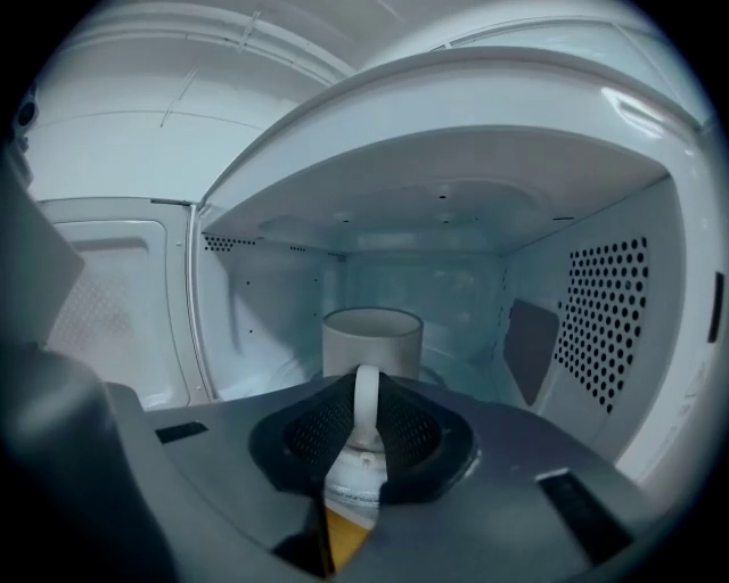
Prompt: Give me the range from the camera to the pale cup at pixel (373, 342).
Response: Approx. 114 millimetres.

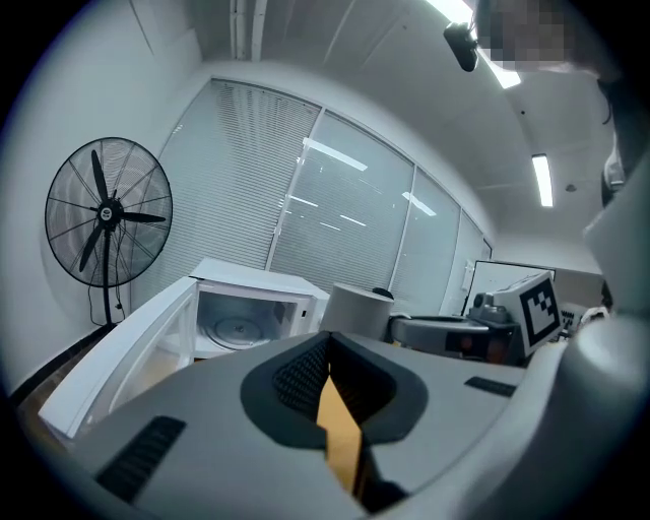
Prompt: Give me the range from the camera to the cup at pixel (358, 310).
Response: Approx. 154 millimetres.

